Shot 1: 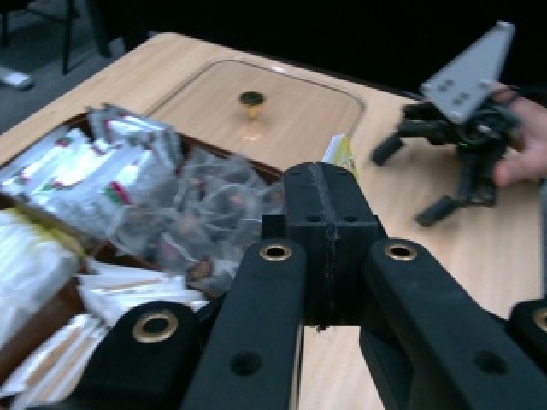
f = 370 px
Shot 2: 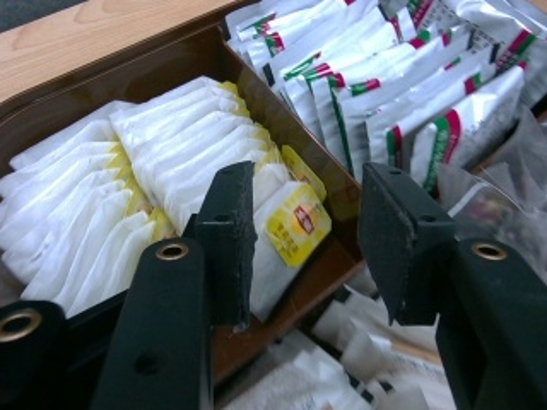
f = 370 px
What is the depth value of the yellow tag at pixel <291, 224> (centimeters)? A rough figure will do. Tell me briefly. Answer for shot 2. Estimated at 16 cm.
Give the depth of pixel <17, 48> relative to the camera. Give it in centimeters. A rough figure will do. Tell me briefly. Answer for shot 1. 189 cm from the camera.
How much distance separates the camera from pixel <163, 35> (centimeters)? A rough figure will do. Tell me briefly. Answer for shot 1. I'd estimate 62 cm.
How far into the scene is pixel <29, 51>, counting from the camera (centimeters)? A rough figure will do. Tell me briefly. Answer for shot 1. Looks like 188 cm.
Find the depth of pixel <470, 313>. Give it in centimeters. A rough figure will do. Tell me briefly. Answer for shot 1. It's roughly 6 cm from the lens.
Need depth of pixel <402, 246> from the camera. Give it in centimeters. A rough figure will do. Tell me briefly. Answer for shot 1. Pixel <402, 246> sits about 8 cm away.
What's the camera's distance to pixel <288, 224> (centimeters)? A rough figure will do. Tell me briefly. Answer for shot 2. Around 16 cm.
